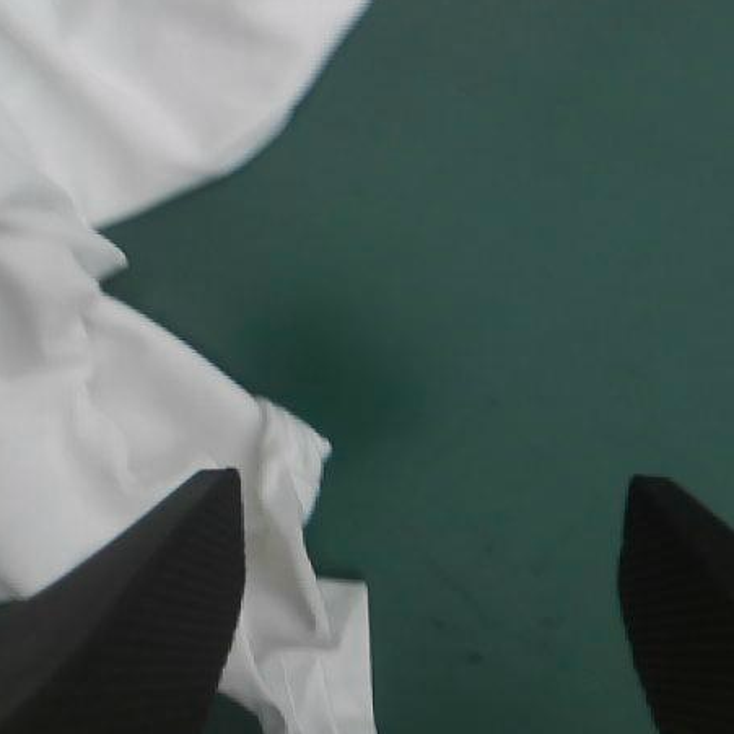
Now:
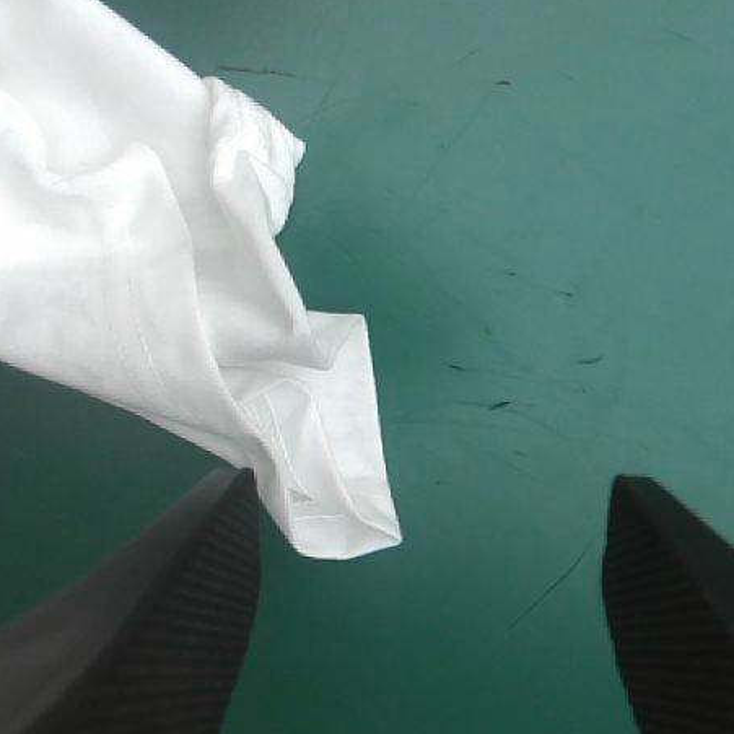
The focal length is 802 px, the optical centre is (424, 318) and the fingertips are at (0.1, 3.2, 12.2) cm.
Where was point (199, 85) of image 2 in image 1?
[255, 409]
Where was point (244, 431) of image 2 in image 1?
[264, 697]
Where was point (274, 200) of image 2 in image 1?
[305, 502]
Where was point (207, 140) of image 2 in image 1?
[258, 458]
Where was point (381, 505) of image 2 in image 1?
out of view
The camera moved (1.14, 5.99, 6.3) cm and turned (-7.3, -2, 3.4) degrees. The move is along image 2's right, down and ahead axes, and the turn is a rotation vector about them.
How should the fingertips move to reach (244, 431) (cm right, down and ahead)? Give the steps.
Same point in image 1: (264, 697)
Lens distortion: small
Corrected for the turn = (264, 697) rotated by (7.3, 2, -3.4) degrees = (319, 584)
Disparity in y = 584 − 431 = 153 px
Pixels from centre = 584 − 318 = 266 px
Depth = (focal length × move down − pixels from centre × move ahead) / disparity = (802 × 5.99 − 266 × 6.3) / 153 = (4803.98 − 1675.8) / 153 = 3128.18 / 153 = 20.4 cm
Right of the camera = (x − centre x) × depth / focal length = (244 − 424) × 20.4 / 802 = -4.6 cm
Down from the camera = (y − centre y) × depth / focal length = (431 − 318) × 20.4 / 802 = 2.9 cm
Offset = (right, down, depth) − fingertips = (-4.6, 2.9, 20.4) − (0.1, 3.2, 12.2) = (-4.7, -0.3, 8.2) cm
Would the fingertips close on that exact spot? no
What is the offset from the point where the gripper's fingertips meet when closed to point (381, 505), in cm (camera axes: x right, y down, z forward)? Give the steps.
Same point in image 1: out of view, so can't triangulate
Estimated depth ≈ 25.3 cm
Right of the camera = (x − centre x) × depth / focal length = (381 − 424) × 25.3 / 802 = -1.4 cm
Down from the camera = (y − centre y) × depth / focal length = (505 − 318) × 25.3 / 802 = 5.9 cm
Offset = (right, down, depth) − fingertips = (-1.4, 5.9, 25.3) − (0.1, 3.2, 12.2) = (-1.5, 2.7, 13.1) cm
Would the fingertips close on that exact spot? no
